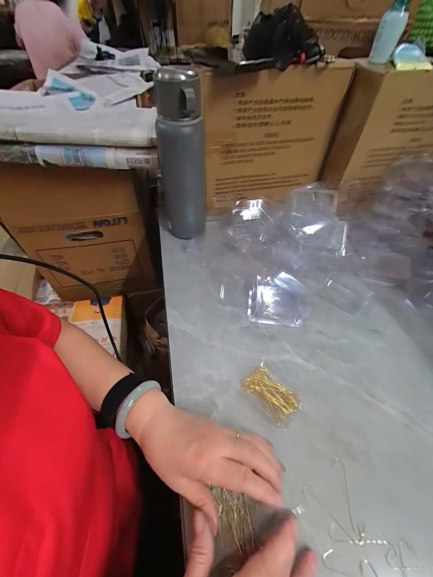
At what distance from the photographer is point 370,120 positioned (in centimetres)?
44.5

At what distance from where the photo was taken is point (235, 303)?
16.70 inches

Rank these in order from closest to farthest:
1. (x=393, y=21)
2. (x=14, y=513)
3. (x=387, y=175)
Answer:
(x=14, y=513) < (x=393, y=21) < (x=387, y=175)

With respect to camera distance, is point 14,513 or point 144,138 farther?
point 144,138

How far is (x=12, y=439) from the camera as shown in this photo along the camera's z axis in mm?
180

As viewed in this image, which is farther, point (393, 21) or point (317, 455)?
point (393, 21)

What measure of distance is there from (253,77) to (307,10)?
1.173 feet

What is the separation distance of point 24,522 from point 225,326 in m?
0.291

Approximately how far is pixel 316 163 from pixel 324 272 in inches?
10.77

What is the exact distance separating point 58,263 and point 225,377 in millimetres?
623

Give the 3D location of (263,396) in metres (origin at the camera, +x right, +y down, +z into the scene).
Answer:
(0.061, 0.142, 0.318)

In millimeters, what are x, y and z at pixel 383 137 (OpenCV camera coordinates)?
(330, -298, 480)

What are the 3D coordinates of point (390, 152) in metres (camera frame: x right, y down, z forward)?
(0.364, -0.285, 0.509)

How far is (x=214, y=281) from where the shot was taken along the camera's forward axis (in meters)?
0.463

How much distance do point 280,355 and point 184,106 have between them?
0.395 m

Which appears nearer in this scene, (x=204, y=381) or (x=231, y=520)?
(x=231, y=520)

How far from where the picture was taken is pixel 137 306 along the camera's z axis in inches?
34.71

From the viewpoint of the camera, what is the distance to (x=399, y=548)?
239 mm

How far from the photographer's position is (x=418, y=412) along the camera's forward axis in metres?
0.320

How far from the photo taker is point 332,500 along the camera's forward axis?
10.26 inches

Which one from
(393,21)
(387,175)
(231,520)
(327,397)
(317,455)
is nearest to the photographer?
(231,520)

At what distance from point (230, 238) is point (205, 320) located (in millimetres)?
208

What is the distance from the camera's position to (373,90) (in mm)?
414
